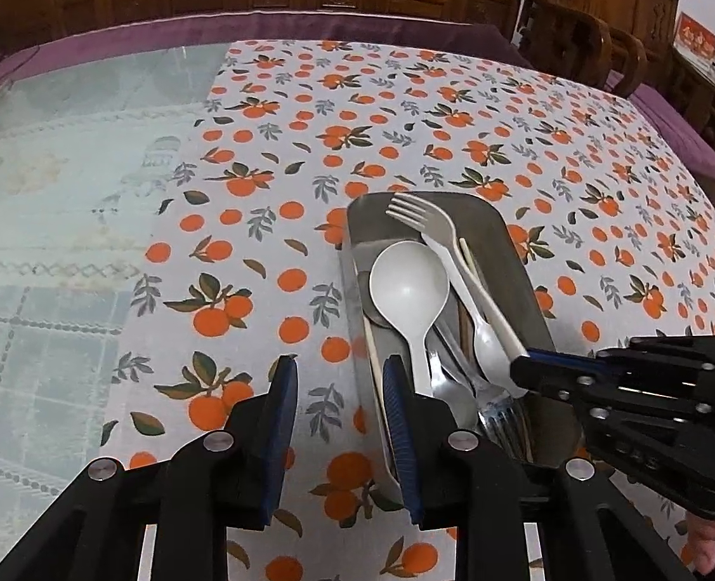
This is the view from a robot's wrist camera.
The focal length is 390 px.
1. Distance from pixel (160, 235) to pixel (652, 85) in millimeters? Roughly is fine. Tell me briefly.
~1849 millimetres
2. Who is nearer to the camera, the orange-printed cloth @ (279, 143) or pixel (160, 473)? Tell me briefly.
It looks like pixel (160, 473) is nearer.
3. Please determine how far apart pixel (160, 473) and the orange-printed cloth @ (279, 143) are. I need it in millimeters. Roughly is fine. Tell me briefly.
The distance is about 375 millimetres.
